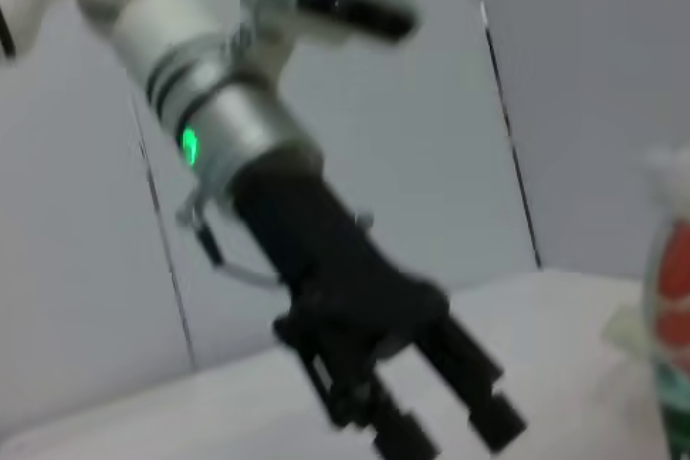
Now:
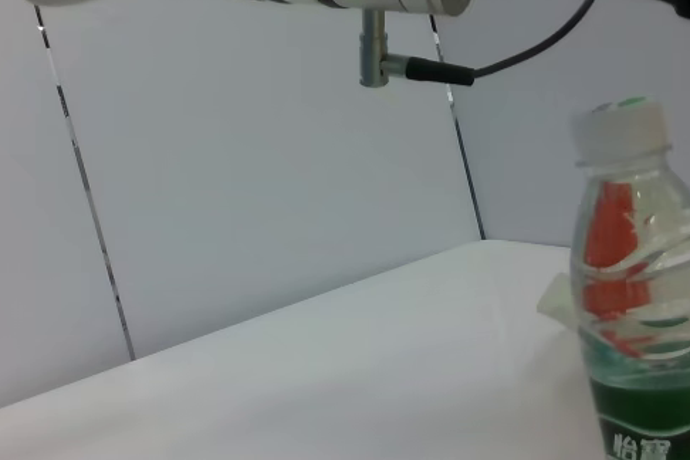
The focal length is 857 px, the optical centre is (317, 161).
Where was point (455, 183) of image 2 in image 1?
[512, 212]
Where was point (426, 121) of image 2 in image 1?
[485, 150]
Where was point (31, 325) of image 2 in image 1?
[103, 337]
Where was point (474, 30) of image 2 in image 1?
[535, 63]
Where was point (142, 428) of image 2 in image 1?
[211, 438]
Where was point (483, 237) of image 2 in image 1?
[539, 265]
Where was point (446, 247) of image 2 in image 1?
[502, 275]
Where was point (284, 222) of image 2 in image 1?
hidden
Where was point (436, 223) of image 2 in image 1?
[493, 251]
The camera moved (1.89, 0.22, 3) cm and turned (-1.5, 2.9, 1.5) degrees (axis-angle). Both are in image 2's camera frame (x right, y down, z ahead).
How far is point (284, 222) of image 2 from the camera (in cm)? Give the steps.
In image 1: hidden, so can't triangulate
Depth: about 90.8 cm
